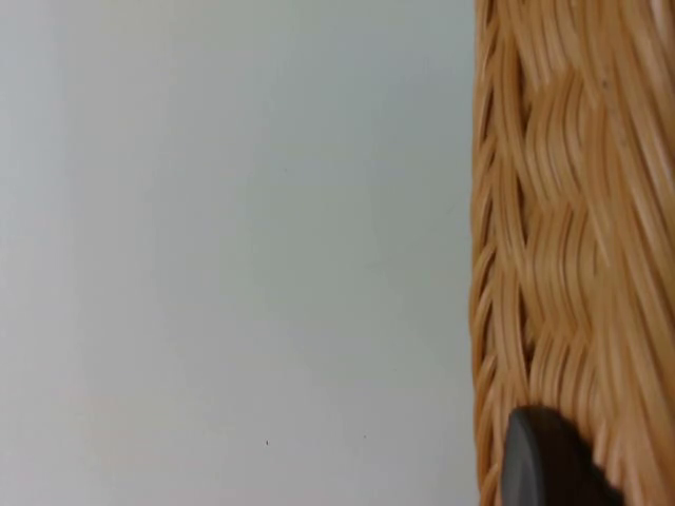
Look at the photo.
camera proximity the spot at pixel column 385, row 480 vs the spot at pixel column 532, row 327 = the spot at pixel column 532, row 327
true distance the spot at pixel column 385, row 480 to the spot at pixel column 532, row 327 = 14.1 centimetres
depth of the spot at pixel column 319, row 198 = 25.1 centimetres
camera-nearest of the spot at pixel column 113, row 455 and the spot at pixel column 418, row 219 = the spot at pixel column 113, row 455
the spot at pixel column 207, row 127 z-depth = 24.5 centimetres
